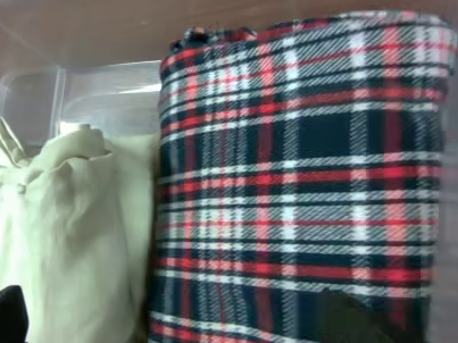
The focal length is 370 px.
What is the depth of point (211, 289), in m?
0.17
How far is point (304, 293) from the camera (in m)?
0.15
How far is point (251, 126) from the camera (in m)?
0.18
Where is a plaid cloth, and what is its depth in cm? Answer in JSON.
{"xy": [310, 171], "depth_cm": 15.8}
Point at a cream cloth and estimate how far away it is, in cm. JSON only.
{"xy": [25, 228], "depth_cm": 18.2}
